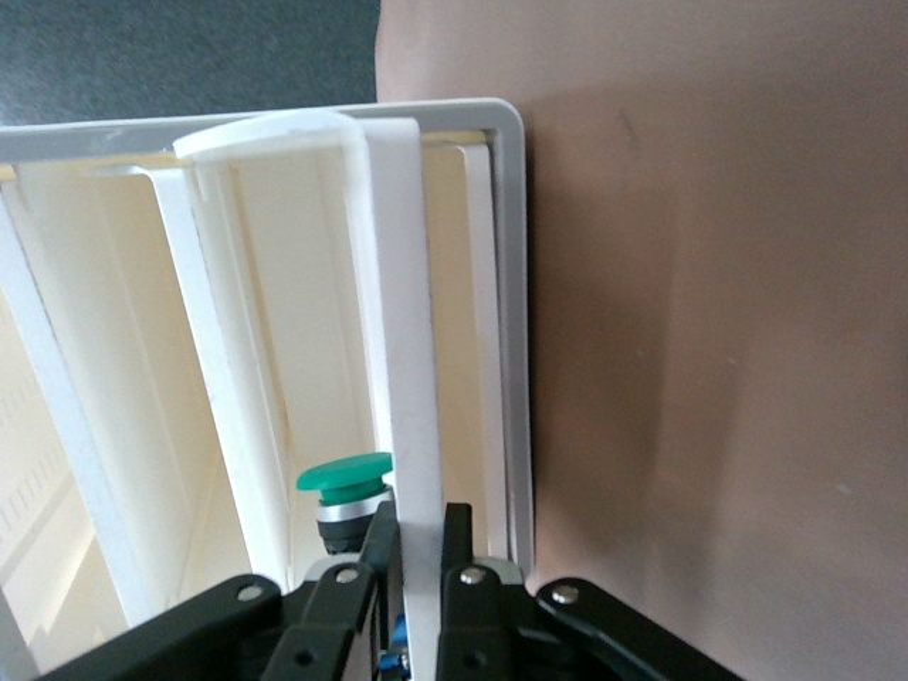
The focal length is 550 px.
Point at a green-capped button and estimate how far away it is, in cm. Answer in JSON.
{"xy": [351, 478], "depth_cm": 18.0}
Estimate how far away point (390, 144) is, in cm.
12.0
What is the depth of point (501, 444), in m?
0.315
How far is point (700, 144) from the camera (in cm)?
15.5
